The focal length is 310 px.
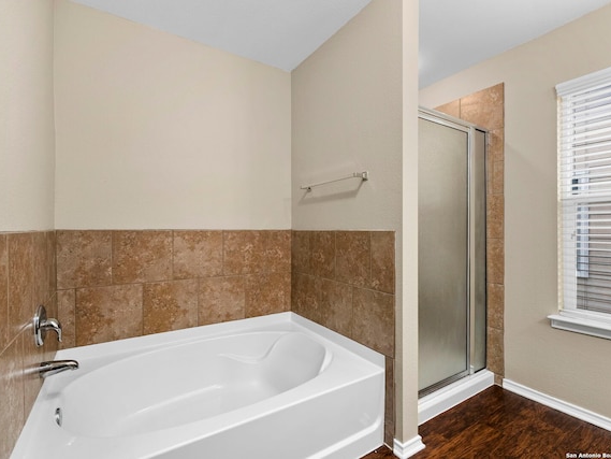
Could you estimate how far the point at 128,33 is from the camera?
1.87 m

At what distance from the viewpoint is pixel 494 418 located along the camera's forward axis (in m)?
1.76

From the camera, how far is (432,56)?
222 cm

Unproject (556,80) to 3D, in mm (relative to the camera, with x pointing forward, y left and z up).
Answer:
(1879, -1583, 940)

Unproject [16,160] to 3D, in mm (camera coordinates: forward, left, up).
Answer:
(1031, 943, 225)

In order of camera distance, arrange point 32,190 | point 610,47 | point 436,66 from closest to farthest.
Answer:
point 32,190 < point 610,47 < point 436,66

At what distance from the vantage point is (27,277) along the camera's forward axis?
43.2 inches

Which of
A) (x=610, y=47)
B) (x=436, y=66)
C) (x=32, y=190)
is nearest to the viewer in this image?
(x=32, y=190)

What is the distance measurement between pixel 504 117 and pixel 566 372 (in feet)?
5.60

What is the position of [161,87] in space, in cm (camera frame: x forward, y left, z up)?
(196, 90, 89)

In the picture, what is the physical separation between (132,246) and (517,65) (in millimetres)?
2803

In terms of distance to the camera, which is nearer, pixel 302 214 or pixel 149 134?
pixel 149 134

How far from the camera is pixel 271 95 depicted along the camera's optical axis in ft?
7.78

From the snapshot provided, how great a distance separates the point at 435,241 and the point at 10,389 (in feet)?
6.66

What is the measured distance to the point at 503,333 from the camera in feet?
7.08

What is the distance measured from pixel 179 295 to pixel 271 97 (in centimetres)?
159

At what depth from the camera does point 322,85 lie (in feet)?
6.82

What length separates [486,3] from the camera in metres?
1.69

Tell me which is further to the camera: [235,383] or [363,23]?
[235,383]

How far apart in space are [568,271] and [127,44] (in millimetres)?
3023

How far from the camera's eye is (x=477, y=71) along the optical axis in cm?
231

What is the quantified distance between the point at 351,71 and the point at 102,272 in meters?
1.86

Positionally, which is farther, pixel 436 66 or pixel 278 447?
pixel 436 66
